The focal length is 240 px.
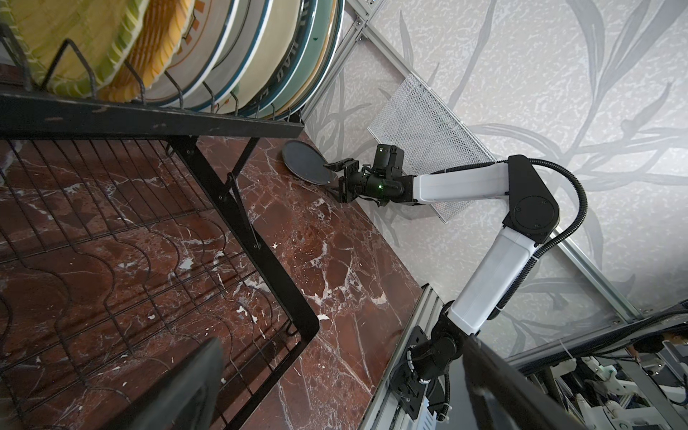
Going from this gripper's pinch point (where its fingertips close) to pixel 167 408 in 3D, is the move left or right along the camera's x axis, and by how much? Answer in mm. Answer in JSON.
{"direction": "left", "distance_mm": 49}

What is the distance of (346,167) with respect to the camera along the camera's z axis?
0.627m

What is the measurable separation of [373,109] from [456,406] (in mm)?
798

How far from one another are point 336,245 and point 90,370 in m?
0.445

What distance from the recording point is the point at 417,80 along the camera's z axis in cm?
66.5

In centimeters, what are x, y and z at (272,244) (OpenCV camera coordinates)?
(-14.0, 5.6, 47.8)

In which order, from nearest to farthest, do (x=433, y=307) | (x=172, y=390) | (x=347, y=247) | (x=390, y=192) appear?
(x=172, y=390)
(x=390, y=192)
(x=347, y=247)
(x=433, y=307)

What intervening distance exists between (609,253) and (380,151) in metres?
0.600

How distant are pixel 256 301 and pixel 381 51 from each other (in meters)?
0.742

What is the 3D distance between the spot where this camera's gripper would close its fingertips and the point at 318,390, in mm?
344

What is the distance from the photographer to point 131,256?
0.312 m

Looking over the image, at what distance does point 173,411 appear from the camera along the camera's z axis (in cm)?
7.0

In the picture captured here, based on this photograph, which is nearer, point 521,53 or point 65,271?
point 65,271

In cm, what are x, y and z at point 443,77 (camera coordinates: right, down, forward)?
(28.9, -36.5, 69.1)

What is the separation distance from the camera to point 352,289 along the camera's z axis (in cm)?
55.2

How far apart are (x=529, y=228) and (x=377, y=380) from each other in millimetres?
363

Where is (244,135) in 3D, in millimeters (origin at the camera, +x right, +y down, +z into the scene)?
(-89, -66, 218)

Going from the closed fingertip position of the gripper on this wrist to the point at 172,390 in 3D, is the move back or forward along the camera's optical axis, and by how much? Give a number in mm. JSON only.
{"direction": "back", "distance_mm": 26}

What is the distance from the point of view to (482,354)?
0.268ft

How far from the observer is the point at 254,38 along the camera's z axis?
16.3 centimetres

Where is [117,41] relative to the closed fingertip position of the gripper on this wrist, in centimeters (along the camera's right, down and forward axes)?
(-12.2, -13.7, 3.4)

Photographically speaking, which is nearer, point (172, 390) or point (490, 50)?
point (172, 390)

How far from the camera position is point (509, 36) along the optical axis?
1.976ft

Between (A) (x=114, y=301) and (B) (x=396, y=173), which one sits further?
(B) (x=396, y=173)

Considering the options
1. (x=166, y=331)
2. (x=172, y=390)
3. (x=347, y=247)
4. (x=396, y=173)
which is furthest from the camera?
(x=347, y=247)

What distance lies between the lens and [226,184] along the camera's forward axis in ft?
1.235

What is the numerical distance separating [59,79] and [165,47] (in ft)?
0.216
